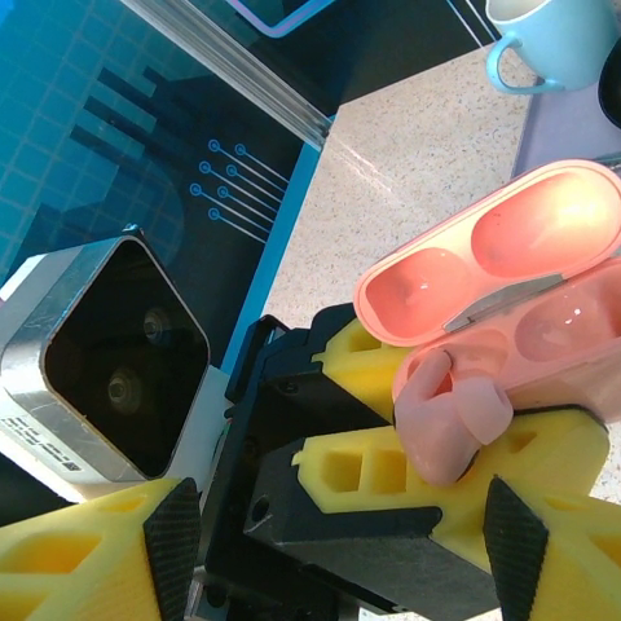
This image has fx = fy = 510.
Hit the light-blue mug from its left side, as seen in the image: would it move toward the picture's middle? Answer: No
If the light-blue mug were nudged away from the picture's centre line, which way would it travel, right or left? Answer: Right
